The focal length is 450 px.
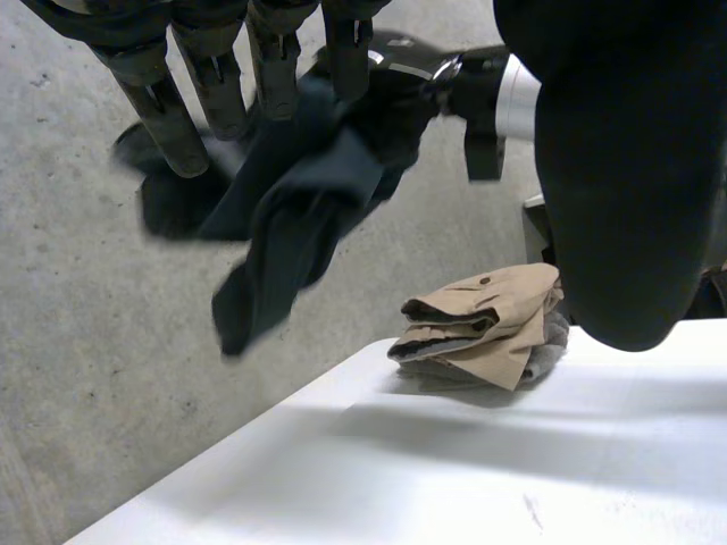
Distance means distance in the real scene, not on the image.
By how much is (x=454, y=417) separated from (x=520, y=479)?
0.149 m

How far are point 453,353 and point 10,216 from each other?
22.83 inches

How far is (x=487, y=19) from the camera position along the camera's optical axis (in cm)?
160.2

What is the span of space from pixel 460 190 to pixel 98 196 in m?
1.016

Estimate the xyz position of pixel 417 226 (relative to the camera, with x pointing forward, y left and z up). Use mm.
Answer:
(1178, -139, 132)

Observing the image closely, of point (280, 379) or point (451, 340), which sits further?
point (280, 379)

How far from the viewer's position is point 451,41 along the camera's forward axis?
1.404 meters

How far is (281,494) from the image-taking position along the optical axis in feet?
1.608

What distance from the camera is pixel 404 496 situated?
1.385 feet

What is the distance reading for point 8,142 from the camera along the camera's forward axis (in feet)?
1.815

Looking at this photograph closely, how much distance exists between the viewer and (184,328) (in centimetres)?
68.8

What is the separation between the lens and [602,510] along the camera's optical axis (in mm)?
338

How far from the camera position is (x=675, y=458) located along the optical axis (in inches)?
14.47

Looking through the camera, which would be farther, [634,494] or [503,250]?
[503,250]

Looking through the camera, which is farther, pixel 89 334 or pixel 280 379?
pixel 280 379

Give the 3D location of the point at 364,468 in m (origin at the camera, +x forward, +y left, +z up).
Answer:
(0.494, 0.001, -0.213)

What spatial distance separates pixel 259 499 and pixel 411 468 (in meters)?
0.177

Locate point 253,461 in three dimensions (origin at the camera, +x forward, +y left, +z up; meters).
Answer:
(0.594, 0.148, -0.248)

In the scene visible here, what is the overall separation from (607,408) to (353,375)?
442mm

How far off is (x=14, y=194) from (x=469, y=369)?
1.983 ft

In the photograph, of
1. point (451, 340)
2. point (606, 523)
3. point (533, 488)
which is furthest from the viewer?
point (451, 340)

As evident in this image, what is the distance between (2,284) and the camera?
53.1 centimetres

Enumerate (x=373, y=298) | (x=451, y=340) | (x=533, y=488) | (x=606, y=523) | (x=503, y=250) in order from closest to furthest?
(x=606, y=523), (x=533, y=488), (x=451, y=340), (x=373, y=298), (x=503, y=250)
